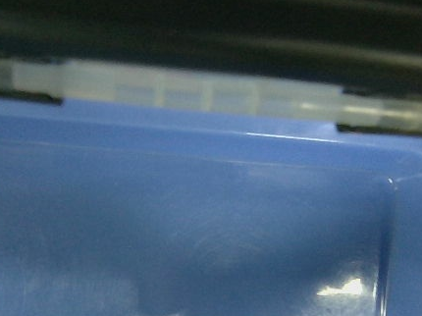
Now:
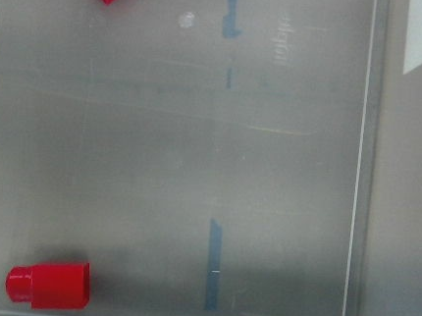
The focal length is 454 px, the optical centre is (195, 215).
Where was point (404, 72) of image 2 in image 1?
out of view
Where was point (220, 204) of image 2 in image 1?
out of view
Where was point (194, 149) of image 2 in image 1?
out of view
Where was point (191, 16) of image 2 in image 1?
out of view
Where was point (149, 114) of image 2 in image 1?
out of view
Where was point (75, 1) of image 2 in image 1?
out of view
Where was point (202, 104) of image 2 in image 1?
out of view
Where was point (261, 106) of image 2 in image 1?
out of view
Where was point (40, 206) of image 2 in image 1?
out of view
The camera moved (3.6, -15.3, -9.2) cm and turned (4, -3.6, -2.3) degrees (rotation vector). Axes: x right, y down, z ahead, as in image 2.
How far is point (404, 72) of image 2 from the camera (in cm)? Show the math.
Same point in image 1: out of view, so can't triangulate
Depth by eye ≈ 36.8 cm
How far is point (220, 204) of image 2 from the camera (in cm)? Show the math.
Same point in image 1: out of view, so can't triangulate
Depth by eye ≈ 36.3 cm
